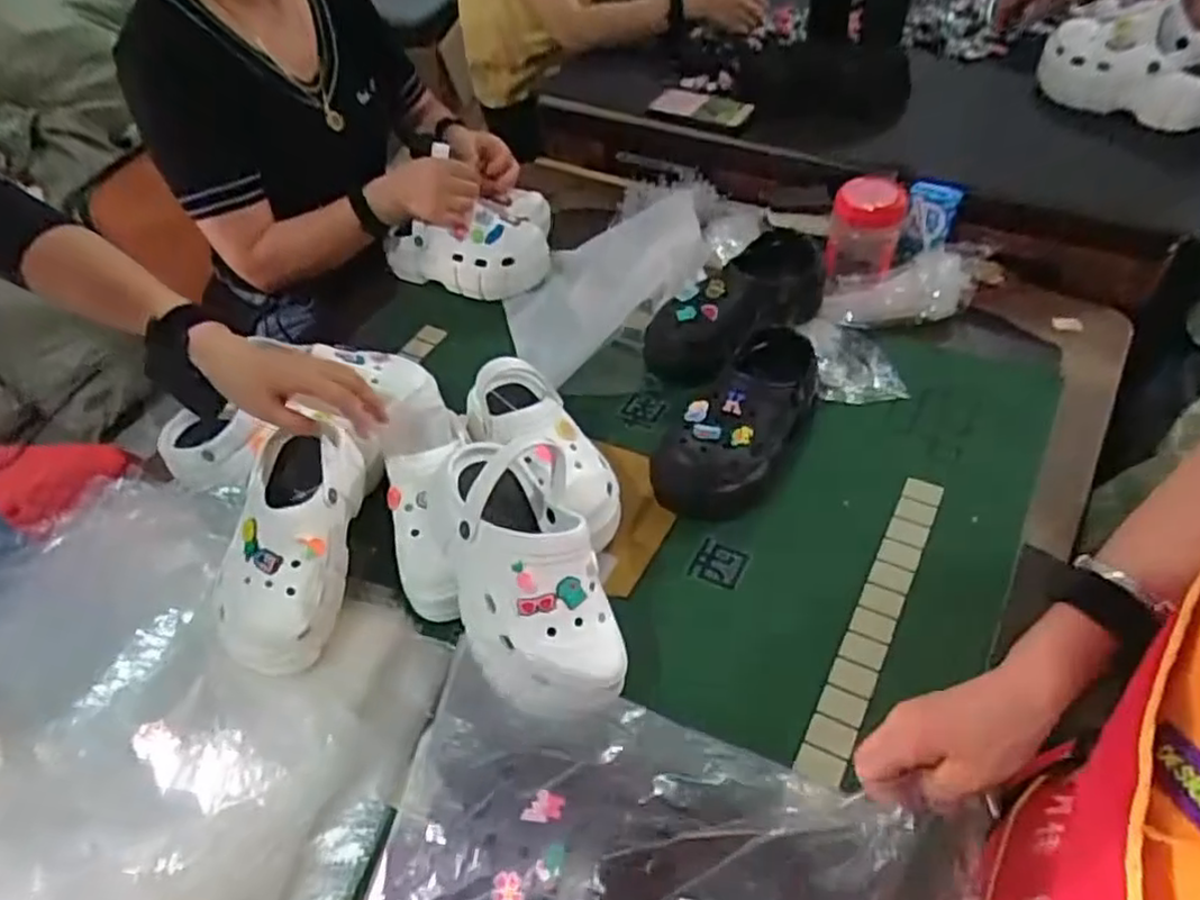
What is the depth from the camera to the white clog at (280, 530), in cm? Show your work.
Opposite edges: (328, 416), (259, 674)
Real size across the line of sight ≈ 25.3 cm
Size in the image = √((328 − 259)² + (674 − 416)²) = 267 px
Focal length ≈ 750 px
Depth = focal length × real size ÷ size in the image = 750 × 25.3 ÷ 267 = 71.1 cm
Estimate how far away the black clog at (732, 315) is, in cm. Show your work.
Opposite edges: (651, 374), (821, 249)
Real size across the line of sight ≈ 26.3 cm
Size in the image = √((821 − 651)² + (374 − 249)²) = 211 px
Depth = focal length × real size ÷ size in the image = 750 × 26.3 ÷ 211 = 93.5 cm
